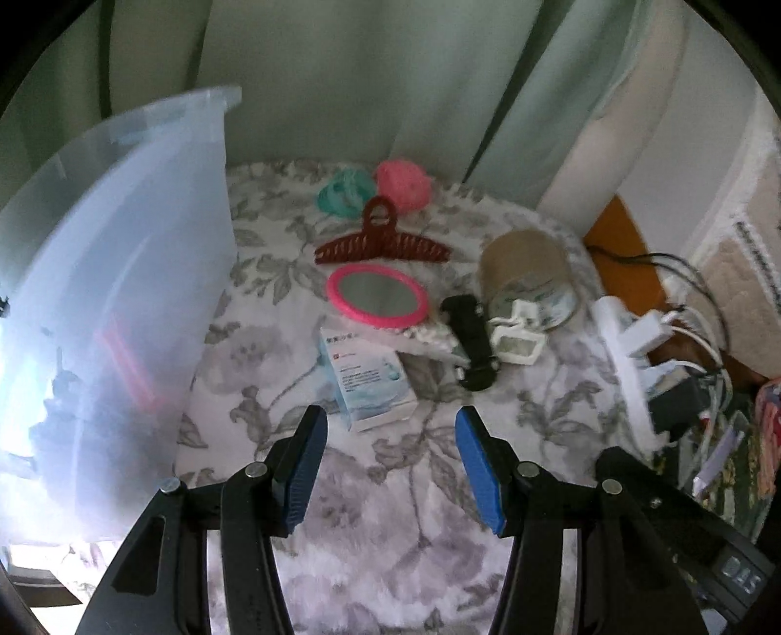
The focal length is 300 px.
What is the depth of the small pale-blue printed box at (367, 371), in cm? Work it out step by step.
Real span ~ 4.4 cm
Edge pixels: (337, 383), (399, 360)
Span in pixels = sqrt((399 - 337)**2 + (383 - 360)**2) = 66 px
Depth = focal length * real span / span in pixels = 300 * 4.4 / 66 = 20.0 cm
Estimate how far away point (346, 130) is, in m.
0.31
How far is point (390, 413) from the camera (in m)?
0.18
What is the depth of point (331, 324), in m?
0.23
